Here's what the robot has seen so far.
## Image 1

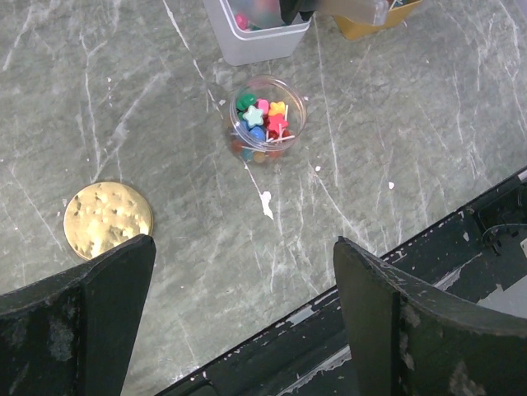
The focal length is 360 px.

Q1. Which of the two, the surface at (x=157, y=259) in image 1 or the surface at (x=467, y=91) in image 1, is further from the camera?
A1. surface at (x=467, y=91) in image 1

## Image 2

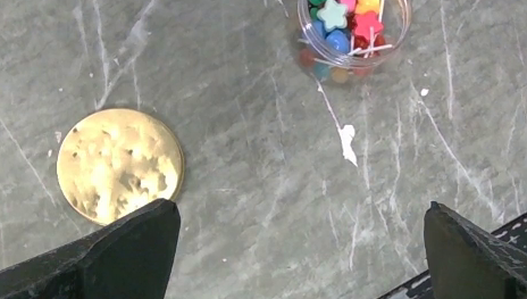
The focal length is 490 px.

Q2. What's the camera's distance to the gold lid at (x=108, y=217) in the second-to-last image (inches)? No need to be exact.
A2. 14

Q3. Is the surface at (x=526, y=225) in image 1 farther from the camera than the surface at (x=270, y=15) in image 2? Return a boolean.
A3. true

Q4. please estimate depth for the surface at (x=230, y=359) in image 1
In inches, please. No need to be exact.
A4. 14

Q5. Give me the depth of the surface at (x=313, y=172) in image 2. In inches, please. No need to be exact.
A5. 15

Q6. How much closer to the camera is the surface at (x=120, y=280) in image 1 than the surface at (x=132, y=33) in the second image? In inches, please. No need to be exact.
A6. 11

